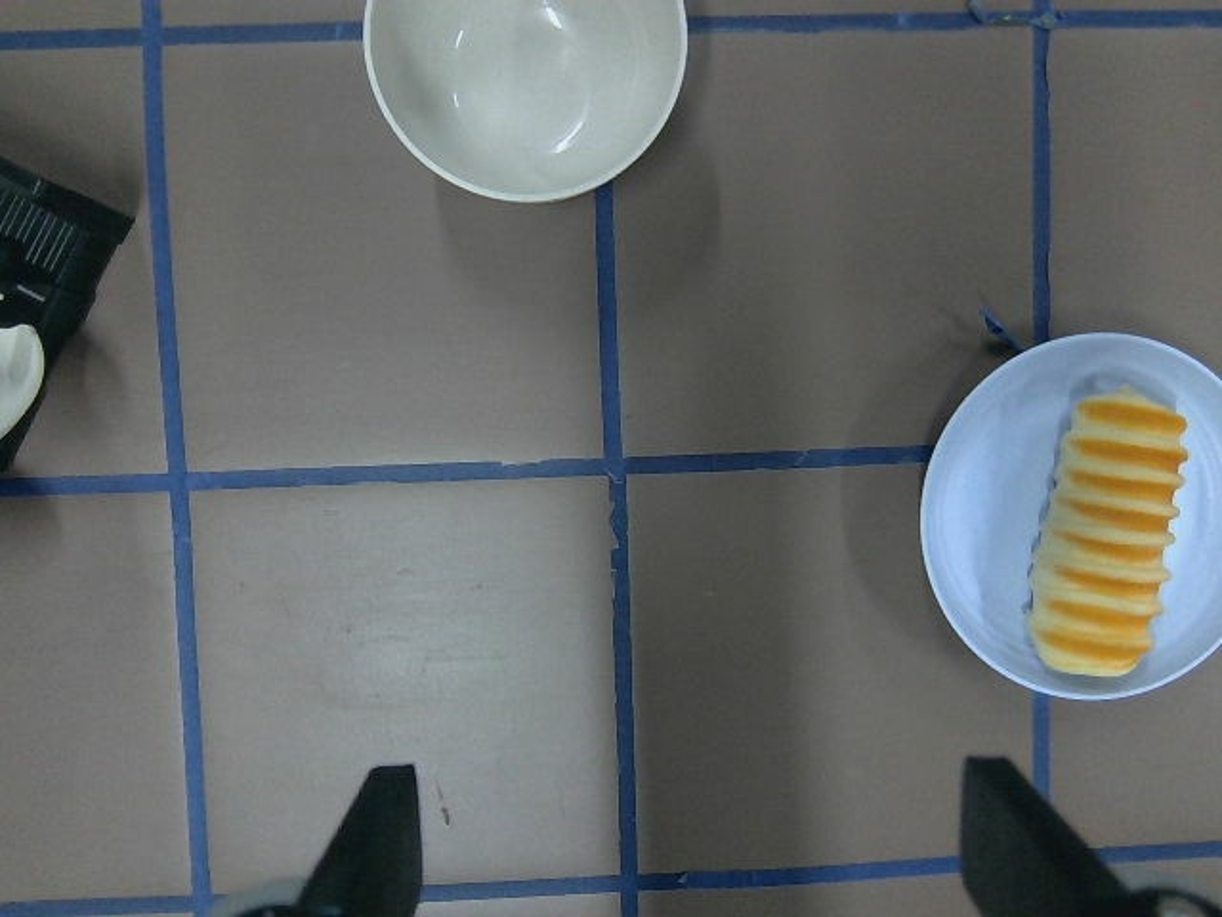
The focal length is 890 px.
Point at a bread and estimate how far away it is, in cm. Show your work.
Pixel: (1100, 574)
Edges: (1076, 672), (1141, 395)
Size in the image = √((1141 - 1076)² + (672 - 395)²) = 285 px
Actual size ≈ 15.1 cm
Distance = focal length · actual size / size in the image = 890 · 15.1 / 285 = 47.2 cm
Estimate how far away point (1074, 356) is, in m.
0.480
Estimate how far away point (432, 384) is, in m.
0.485
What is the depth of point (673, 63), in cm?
42.4
